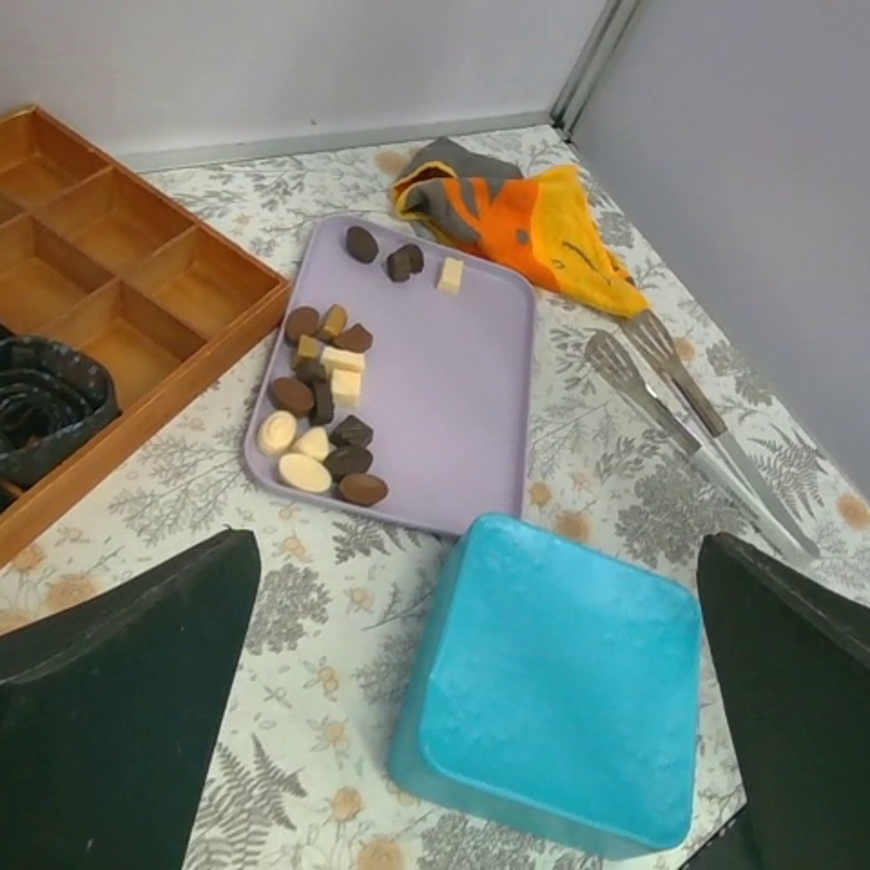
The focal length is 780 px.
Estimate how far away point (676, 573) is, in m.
0.662
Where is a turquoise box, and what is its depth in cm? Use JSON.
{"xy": [546, 733], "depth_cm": 47.7}
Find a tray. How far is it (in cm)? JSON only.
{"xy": [13, 209], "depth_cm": 57.0}
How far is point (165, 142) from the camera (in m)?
0.715
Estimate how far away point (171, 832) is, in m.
0.108
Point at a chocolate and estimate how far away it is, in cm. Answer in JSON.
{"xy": [359, 488], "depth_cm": 57.1}
